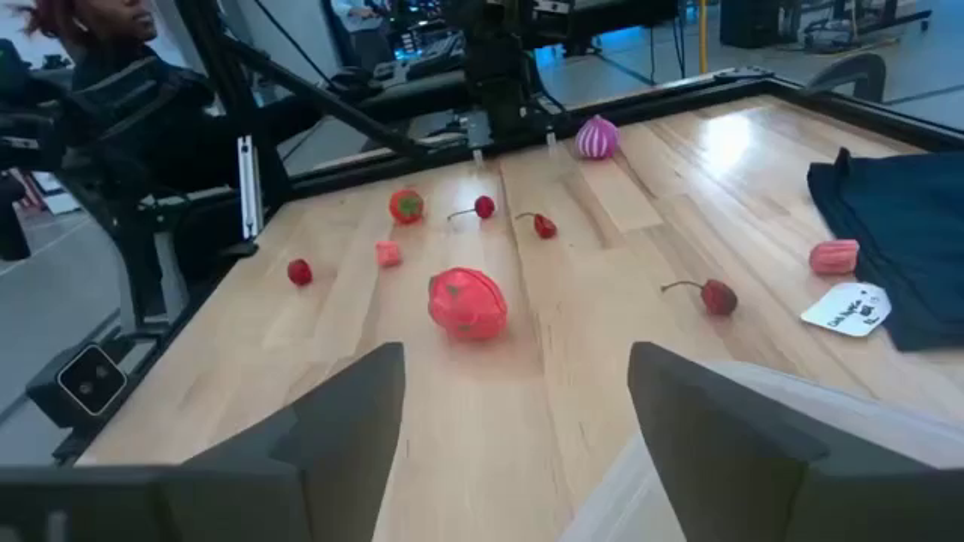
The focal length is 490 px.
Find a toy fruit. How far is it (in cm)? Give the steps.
Location: (467, 301)
Endpoints: (428, 304), (505, 304)
Apparent size = 505 - 428 = 77 px
Physical size ≈ 5.5 cm
Depth = focal length × physical size / apparent size = 490 × 5.5 / 77 = 35.0 cm
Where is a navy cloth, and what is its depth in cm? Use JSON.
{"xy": [889, 200], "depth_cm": 36.8}
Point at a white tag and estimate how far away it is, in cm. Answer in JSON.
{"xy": [851, 309], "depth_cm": 29.5}
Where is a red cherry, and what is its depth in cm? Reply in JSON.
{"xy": [298, 270], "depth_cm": 48.9}
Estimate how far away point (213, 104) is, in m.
0.711
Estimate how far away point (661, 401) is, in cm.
9.1
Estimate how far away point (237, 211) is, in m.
0.741
